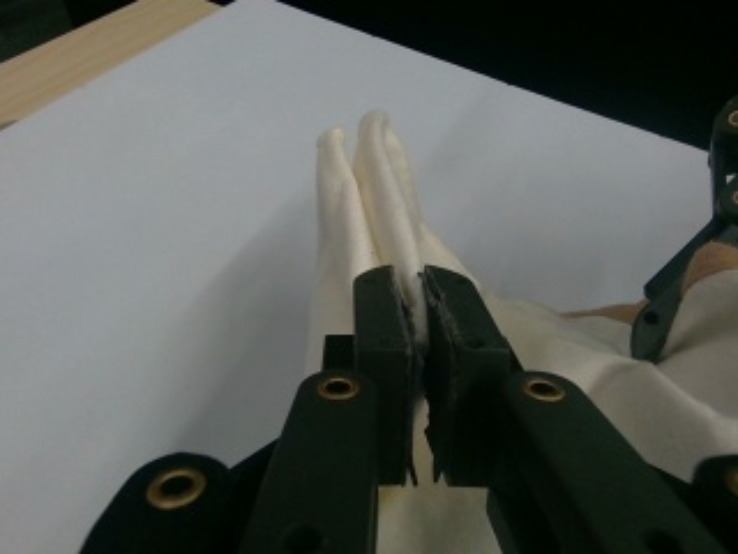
From this vantage point, how far off is the cream cloth bag seen at 383,197 (inches)? Format: JSON
Answer:
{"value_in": 5.4}
How far from the cream cloth bag seen at 383,197 is point 612,211 (inches)? Format: JSON
Answer:
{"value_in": 9.5}
Tell me the distance between the camera and point 229,264. (in inches) Format: JSON
Answer:
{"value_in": 10.1}
How far from the camera would you say point 250,65 is (inches)? Format: JSON
Answer:
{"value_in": 14.8}
